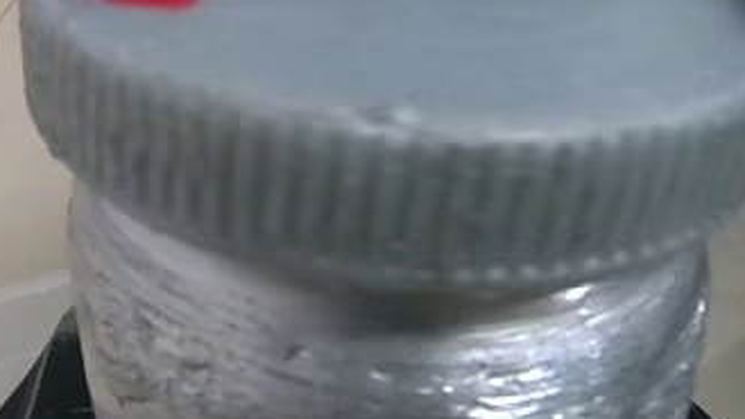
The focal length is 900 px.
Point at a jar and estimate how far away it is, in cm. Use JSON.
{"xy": [483, 340], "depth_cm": 5.1}
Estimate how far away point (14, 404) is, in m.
0.071
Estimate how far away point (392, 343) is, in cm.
5.1
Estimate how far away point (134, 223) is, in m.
0.054
